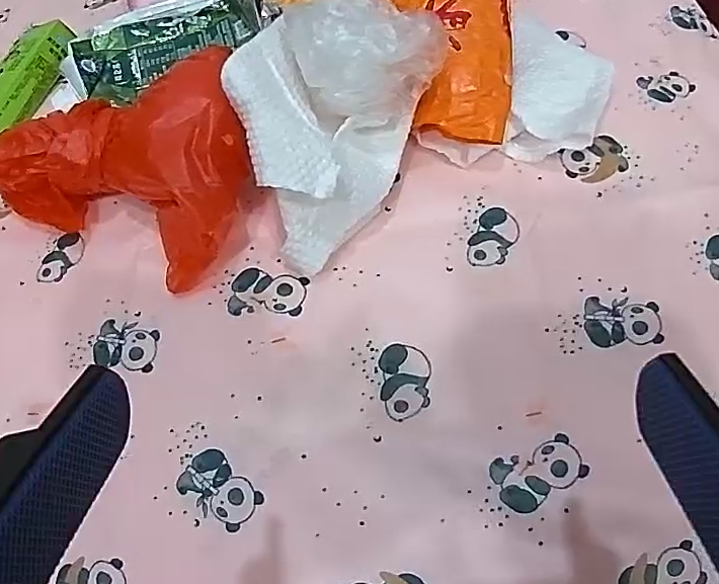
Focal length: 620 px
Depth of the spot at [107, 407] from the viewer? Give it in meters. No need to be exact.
0.11 meters.
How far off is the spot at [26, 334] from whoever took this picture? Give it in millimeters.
284 millimeters.
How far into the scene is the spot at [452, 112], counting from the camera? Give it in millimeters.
282 millimeters.
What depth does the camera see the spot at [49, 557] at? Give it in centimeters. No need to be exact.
8 centimeters.
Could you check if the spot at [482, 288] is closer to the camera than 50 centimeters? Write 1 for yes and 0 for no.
1
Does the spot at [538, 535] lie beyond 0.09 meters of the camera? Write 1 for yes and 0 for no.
1
